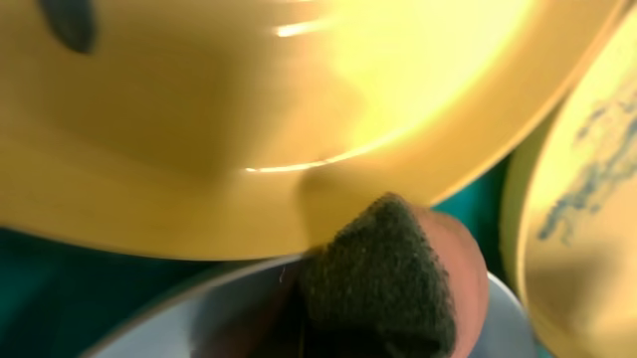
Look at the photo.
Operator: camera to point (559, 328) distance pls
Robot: Looks like 0.156 m.
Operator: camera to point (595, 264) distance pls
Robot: Looks like 0.153 m.
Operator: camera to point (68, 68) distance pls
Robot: Looks like 0.079 m.
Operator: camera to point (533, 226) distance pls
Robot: Looks like 0.133 m.
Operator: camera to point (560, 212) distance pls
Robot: Looks like 0.136 m.
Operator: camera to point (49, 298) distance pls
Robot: Looks like 0.088 m.
